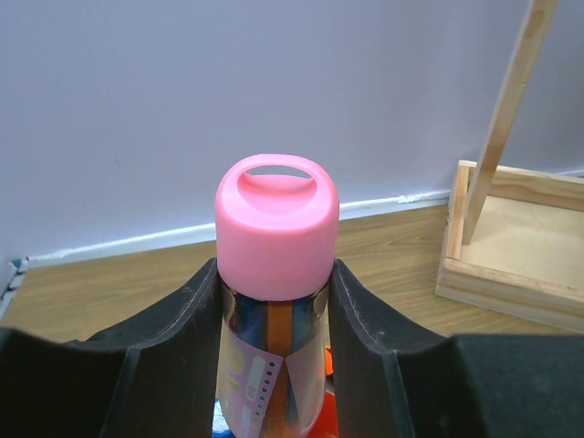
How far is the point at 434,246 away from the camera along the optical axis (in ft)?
1.616

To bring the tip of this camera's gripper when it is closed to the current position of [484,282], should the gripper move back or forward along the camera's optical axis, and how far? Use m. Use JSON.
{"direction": "forward", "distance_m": 0.241}

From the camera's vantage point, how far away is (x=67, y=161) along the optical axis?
0.462 meters

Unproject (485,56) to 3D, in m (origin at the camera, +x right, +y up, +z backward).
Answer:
(0.252, 0.220, -0.464)

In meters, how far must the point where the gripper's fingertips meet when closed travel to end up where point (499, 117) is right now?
0.335

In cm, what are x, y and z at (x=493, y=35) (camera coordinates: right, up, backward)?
(25.3, 23.9, -44.9)

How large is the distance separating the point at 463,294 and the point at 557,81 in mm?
350

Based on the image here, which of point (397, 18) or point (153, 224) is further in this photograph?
point (153, 224)

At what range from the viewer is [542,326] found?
0.393m

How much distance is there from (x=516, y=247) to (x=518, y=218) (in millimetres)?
65

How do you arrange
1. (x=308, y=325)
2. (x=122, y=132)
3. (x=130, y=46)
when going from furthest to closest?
(x=122, y=132)
(x=130, y=46)
(x=308, y=325)

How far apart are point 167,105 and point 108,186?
0.151 meters

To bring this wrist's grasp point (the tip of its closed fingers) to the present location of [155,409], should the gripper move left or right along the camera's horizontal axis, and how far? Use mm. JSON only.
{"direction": "left", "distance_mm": 20}

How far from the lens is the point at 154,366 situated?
0.066 metres

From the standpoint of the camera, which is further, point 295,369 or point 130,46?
point 130,46

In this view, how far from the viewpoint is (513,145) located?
0.565 m

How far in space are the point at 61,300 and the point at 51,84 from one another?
267mm

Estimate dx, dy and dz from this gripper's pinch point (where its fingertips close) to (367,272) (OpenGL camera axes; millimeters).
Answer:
(101, -45, -317)

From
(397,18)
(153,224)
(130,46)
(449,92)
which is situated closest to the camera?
(130,46)

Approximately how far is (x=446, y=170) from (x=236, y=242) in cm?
53.9

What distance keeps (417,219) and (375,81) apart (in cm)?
20.9

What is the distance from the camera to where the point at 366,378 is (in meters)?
0.067

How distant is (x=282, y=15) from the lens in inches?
15.63

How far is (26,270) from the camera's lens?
1.738 ft

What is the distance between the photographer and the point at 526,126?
54.5cm

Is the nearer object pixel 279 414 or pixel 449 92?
pixel 279 414

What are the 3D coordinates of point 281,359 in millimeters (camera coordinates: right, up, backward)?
(-5, -50, -129)
